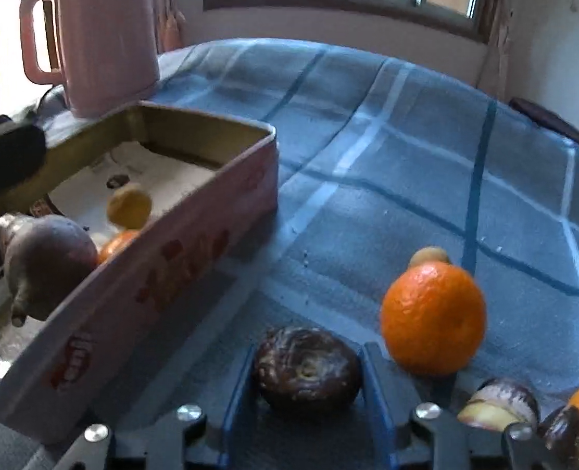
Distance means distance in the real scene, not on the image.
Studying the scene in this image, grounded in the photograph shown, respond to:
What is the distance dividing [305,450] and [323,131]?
252mm

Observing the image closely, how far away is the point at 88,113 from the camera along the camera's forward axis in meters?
0.33

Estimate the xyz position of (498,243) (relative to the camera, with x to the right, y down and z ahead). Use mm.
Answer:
(146, 2, 189)

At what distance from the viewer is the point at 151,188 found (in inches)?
8.25

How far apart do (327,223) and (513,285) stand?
124 mm

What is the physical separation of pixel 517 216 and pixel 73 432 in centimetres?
32.4

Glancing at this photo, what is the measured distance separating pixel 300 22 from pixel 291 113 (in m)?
1.09

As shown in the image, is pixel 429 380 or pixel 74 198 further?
pixel 74 198

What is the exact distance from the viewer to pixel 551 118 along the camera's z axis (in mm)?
1375

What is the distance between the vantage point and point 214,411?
0.244ft

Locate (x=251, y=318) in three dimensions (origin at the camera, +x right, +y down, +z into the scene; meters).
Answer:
(-0.017, 0.037, 0.139)

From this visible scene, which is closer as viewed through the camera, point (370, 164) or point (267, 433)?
point (267, 433)

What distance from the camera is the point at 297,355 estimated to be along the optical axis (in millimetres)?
103

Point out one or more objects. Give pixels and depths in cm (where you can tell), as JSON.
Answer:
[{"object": "pink tin tray", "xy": [149, 289], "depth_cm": 12.3}, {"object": "dark brown round fruit", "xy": [308, 375], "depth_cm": 9.7}, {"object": "tan fruit", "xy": [430, 255]}, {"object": "big orange", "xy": [433, 318], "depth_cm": 10.5}]

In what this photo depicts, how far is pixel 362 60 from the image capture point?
0.33m

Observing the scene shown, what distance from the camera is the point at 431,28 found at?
1379 mm

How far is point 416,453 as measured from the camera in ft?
0.19
